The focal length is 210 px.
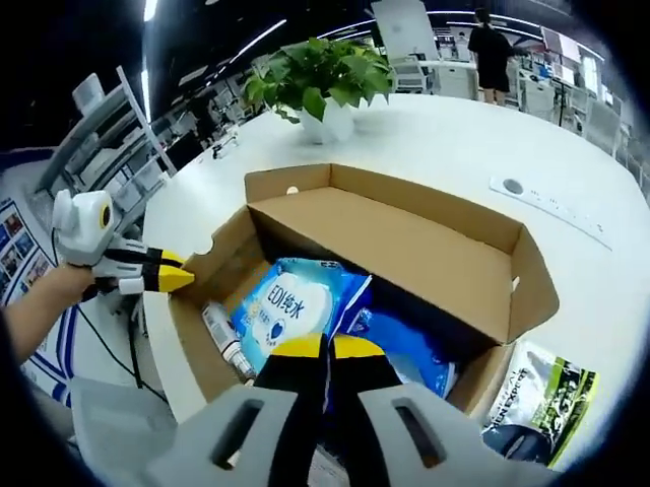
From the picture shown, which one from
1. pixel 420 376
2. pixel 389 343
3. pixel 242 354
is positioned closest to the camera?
pixel 420 376

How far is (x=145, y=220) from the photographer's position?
2.515 ft

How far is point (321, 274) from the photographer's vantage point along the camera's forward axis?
0.484 feet

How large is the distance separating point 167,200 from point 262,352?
3.288ft

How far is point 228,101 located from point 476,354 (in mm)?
6964

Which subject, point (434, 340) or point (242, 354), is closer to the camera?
point (434, 340)

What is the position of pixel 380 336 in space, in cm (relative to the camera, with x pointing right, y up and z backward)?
(3.9, -6.9, -13.8)

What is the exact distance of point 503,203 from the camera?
234 mm

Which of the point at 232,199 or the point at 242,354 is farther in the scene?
the point at 232,199

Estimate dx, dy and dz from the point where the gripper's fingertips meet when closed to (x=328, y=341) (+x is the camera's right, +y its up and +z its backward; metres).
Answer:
(-0.010, 0.000, 0.020)

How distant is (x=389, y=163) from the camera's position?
381mm

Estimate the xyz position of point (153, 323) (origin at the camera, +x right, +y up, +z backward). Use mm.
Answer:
(-335, -163, -294)

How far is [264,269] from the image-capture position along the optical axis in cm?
29.6

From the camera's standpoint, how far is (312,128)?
0.515m

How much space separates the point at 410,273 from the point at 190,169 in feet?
4.223

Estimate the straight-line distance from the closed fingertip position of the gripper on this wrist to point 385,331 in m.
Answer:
0.034

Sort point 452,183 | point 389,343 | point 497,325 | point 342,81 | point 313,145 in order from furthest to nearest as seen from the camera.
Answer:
point 313,145 > point 342,81 > point 452,183 > point 389,343 > point 497,325

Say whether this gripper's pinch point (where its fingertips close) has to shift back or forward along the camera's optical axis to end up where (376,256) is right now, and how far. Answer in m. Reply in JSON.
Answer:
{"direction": "forward", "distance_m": 0.030}

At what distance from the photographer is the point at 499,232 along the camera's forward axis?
17.9 centimetres

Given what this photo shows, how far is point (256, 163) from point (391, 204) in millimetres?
490

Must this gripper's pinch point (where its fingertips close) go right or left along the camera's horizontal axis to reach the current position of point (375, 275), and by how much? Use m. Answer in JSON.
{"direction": "right", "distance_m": 0.022}

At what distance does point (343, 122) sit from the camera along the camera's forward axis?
19.70 inches

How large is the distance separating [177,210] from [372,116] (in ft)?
2.448

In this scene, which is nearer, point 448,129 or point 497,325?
point 497,325

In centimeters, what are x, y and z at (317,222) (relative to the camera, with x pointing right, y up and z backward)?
(-0.8, 1.7, -20.9)

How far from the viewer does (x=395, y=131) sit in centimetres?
47.9

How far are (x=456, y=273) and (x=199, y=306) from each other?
0.295 metres
